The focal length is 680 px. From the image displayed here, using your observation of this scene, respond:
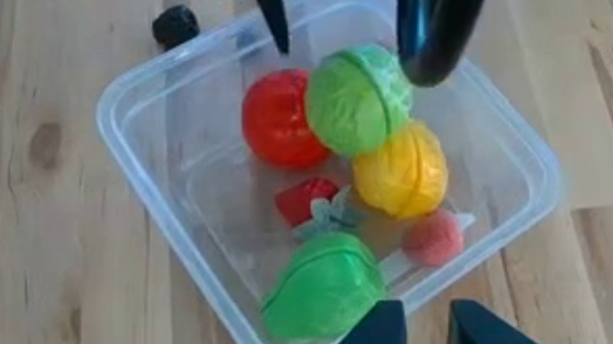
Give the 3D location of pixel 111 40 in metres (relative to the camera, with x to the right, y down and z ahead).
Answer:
(-0.115, -0.078, 0.420)

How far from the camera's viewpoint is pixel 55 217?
0.37 meters

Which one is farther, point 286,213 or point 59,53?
point 59,53

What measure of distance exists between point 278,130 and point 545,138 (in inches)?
6.47

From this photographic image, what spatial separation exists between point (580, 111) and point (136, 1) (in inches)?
11.13

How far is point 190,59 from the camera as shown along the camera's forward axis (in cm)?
41.3

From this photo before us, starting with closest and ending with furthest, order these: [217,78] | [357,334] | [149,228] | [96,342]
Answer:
[357,334]
[96,342]
[149,228]
[217,78]

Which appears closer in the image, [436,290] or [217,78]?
[436,290]

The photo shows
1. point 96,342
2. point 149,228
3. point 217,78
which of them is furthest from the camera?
point 217,78

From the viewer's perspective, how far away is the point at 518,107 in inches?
15.99

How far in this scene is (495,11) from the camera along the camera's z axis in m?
0.44

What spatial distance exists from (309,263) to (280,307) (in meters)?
0.02

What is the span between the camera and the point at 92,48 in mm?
416

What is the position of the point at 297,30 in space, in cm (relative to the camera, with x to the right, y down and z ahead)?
(-0.5, -8.7, 42.4)

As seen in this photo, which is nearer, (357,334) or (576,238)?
(357,334)

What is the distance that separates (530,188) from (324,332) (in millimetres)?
158

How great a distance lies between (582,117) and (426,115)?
98 mm

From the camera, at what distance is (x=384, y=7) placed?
17.13 inches

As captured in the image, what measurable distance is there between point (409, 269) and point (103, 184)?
0.563ft

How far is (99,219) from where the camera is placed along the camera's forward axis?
366mm

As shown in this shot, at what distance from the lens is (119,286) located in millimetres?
349

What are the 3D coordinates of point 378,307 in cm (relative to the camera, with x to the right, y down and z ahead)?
(1.1, 2.0, 10.0)

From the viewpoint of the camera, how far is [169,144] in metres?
0.39
